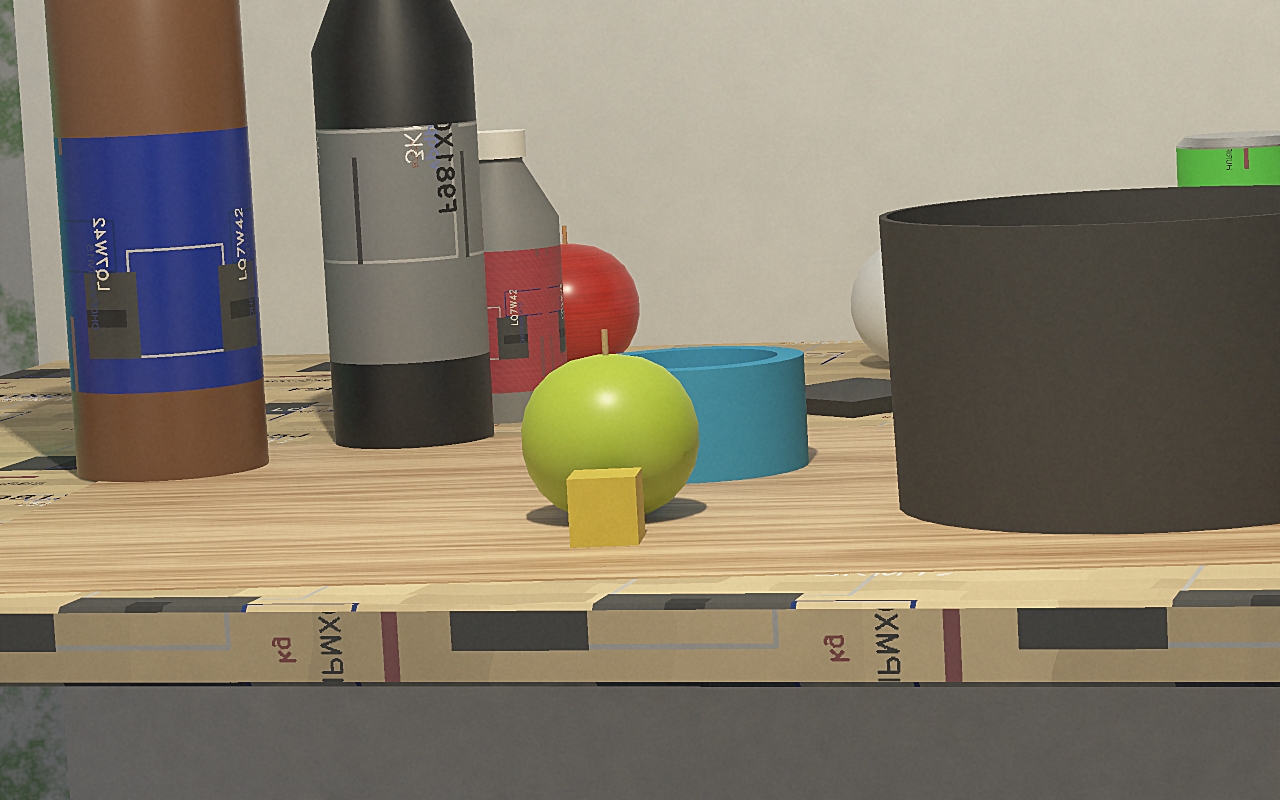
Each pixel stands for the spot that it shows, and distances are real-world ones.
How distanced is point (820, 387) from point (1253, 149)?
0.790ft

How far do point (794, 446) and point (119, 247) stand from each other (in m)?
0.318

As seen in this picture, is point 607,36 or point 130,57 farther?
point 607,36

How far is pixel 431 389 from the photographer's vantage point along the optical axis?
5.788ft

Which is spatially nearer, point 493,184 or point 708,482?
point 708,482

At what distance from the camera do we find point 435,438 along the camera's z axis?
176.7 cm

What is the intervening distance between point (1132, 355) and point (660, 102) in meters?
0.827

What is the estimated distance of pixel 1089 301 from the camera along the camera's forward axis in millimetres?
1384

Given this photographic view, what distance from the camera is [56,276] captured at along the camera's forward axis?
2.293 meters

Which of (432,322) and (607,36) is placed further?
(607,36)

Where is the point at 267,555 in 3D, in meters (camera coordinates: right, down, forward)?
(-0.144, 0.060, 1.454)

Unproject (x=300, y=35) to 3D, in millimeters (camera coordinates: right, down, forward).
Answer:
(-201, -216, 2232)

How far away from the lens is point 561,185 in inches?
86.62

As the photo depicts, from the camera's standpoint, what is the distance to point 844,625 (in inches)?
50.48

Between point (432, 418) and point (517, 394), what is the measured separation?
0.302 feet

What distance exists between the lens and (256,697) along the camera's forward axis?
7.518 feet

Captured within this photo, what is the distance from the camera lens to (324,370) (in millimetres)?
2154

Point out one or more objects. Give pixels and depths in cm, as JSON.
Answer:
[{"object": "block", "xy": [605, 507], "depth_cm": 142.9}]
